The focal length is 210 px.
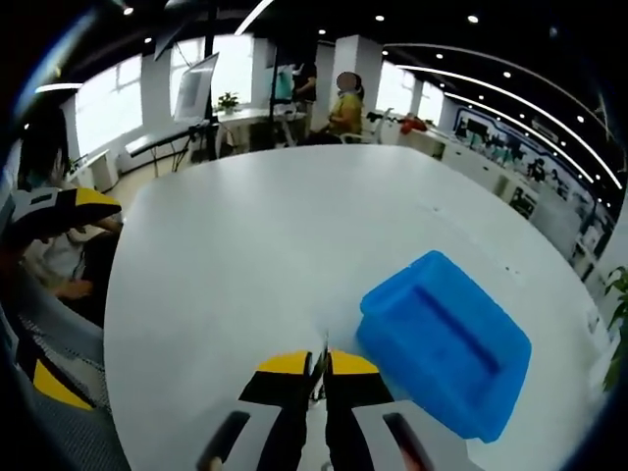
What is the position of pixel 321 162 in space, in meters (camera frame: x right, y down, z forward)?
(0.013, -0.243, 0.533)

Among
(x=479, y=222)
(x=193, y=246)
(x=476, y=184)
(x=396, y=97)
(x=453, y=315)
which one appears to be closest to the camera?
(x=453, y=315)

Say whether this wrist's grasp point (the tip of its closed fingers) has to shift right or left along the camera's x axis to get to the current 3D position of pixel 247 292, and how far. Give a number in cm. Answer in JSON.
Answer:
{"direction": "left", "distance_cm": 7.6}

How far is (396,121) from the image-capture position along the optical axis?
2.605m

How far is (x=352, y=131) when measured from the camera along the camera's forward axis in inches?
65.32

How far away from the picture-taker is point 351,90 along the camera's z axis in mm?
1443

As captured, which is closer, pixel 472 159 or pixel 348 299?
pixel 348 299

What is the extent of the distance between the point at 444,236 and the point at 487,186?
7.477 ft

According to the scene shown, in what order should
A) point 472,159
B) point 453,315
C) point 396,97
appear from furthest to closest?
point 396,97
point 472,159
point 453,315

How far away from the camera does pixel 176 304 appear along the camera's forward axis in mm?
182

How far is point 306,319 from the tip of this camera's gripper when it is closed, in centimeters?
6.7

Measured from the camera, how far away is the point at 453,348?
0.164 m

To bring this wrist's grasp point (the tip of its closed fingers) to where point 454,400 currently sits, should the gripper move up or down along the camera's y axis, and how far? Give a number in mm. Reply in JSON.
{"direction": "down", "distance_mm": 43}

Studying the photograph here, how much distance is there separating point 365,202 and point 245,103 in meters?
4.267

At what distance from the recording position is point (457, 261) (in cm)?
27.2

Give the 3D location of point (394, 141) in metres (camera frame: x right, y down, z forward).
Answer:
(1.092, -1.523, 2.460)

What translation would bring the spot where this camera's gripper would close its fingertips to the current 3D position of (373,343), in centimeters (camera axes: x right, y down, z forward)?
(4.4, 1.6, 3.2)

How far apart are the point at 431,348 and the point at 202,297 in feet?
0.794

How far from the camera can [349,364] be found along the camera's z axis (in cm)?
8.5

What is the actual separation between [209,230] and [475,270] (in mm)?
419

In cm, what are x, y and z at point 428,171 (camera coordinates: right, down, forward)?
(39.8, -28.4, 62.4)

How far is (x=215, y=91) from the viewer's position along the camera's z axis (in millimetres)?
2697

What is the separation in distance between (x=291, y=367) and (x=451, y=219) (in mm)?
434

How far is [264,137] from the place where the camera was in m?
2.245

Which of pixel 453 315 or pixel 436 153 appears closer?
pixel 453 315

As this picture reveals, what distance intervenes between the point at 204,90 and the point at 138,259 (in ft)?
1.756

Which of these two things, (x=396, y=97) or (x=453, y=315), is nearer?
(x=453, y=315)
